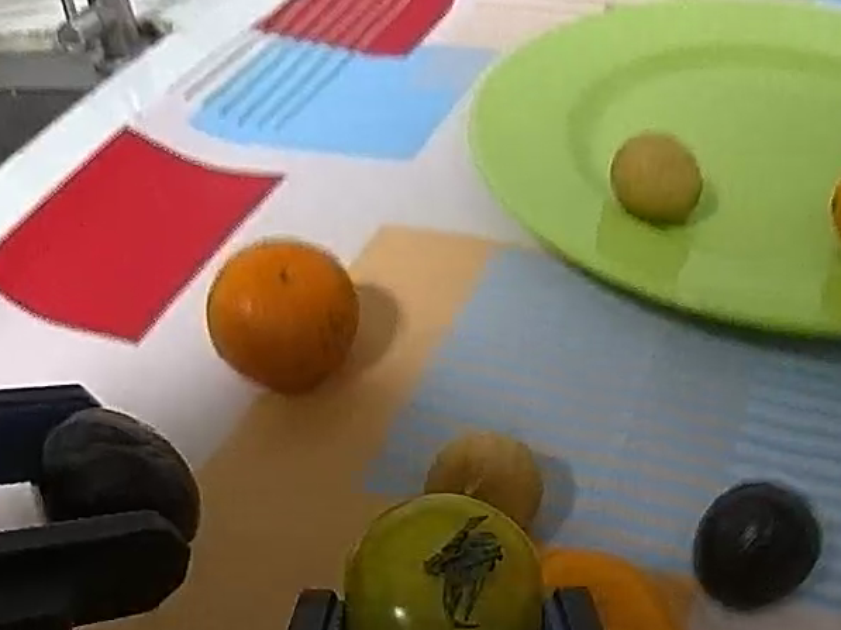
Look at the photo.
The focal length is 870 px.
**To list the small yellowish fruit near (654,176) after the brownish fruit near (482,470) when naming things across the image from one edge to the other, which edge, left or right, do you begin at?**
Left

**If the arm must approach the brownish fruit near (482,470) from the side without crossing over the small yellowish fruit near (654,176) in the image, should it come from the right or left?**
Left

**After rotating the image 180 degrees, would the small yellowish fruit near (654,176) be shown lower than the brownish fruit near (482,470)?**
Yes

